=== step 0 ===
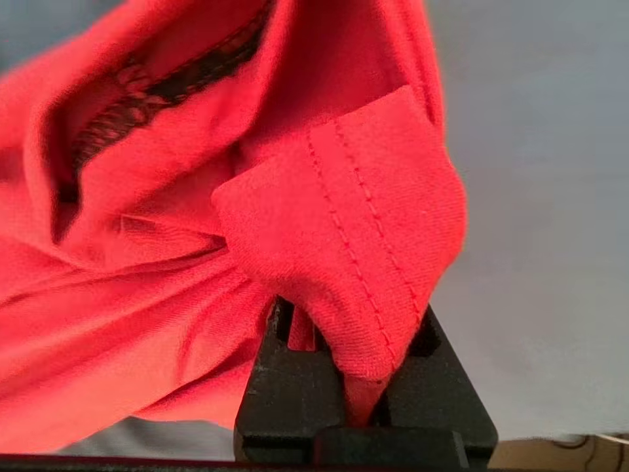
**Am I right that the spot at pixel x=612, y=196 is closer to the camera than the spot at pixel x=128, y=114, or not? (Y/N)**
N

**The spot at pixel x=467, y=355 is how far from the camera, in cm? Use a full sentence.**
The spot at pixel x=467, y=355 is at a depth of 22.4 cm.

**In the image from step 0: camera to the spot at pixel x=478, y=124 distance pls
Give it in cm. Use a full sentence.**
The spot at pixel x=478, y=124 sits 18.0 cm from the camera.

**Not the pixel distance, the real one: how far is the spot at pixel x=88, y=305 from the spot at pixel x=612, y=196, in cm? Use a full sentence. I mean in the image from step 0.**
A string stretched from the spot at pixel x=88, y=305 to the spot at pixel x=612, y=196 would measure 22.8 cm.

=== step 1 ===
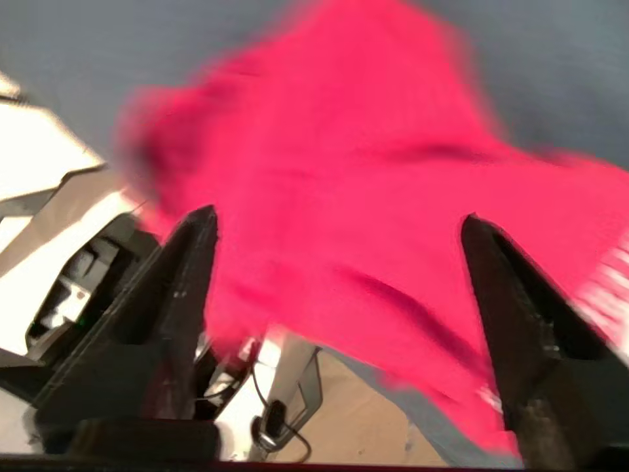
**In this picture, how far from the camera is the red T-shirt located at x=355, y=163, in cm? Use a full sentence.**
Seen from the camera, the red T-shirt located at x=355, y=163 lies at a depth of 21.3 cm.

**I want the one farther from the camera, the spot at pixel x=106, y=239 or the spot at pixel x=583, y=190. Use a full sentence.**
Of the spot at pixel x=106, y=239 and the spot at pixel x=583, y=190, the one with the larger depth is the spot at pixel x=106, y=239.

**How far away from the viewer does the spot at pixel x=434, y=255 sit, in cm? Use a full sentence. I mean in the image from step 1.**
Measured from the camera, the spot at pixel x=434, y=255 is 21.1 cm away.

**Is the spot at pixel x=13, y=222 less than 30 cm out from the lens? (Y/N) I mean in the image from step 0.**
Y

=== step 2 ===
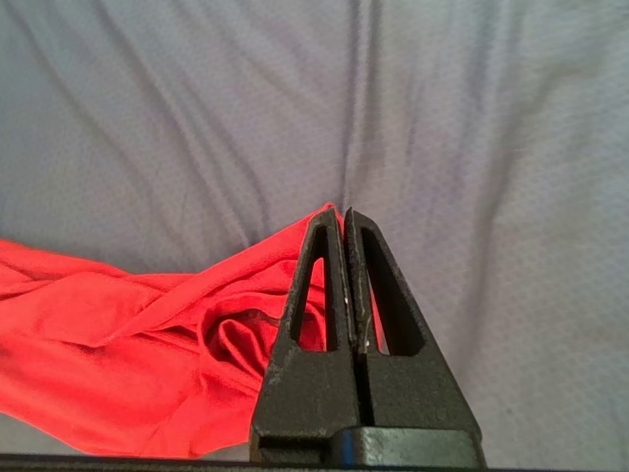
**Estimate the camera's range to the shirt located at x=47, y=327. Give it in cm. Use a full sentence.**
The range from the camera to the shirt located at x=47, y=327 is 33.6 cm.

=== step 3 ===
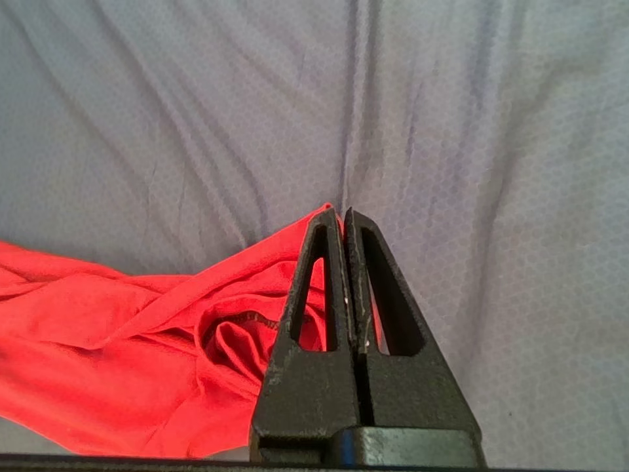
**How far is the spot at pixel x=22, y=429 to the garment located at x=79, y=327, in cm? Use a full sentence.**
distance from the spot at pixel x=22, y=429 to the garment located at x=79, y=327 is roughly 12.7 cm

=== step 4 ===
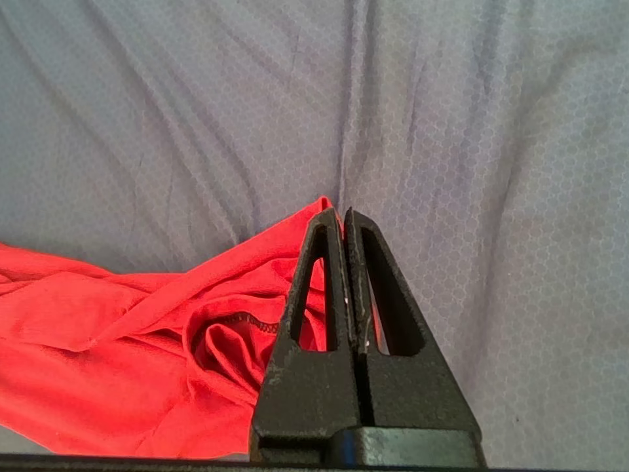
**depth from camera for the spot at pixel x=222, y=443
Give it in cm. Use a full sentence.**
The depth of the spot at pixel x=222, y=443 is 28.6 cm.

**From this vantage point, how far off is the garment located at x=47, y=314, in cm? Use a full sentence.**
From the viewpoint of this photo, the garment located at x=47, y=314 is 32.0 cm away.

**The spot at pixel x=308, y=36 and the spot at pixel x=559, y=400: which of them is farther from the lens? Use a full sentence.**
Of the spot at pixel x=308, y=36 and the spot at pixel x=559, y=400, the camera is farther from the spot at pixel x=308, y=36.

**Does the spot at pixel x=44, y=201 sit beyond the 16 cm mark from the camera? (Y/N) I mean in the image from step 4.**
Y

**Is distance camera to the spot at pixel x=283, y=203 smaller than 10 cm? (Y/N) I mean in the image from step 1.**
N

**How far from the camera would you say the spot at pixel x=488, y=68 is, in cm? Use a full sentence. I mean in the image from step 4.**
The estimated depth of the spot at pixel x=488, y=68 from the camera is 33.2 cm.

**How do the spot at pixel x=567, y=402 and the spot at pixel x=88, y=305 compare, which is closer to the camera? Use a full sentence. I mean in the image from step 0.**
The spot at pixel x=567, y=402 and the spot at pixel x=88, y=305 differ in depth, and the closer of them is the spot at pixel x=88, y=305.

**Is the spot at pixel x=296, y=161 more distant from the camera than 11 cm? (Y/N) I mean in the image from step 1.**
Y

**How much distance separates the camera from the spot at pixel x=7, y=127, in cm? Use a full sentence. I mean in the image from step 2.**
The image puts the spot at pixel x=7, y=127 at a depth of 42.9 cm.

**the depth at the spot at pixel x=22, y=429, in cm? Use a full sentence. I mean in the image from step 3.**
The distance from the camera to the spot at pixel x=22, y=429 comes out to 36.2 cm.

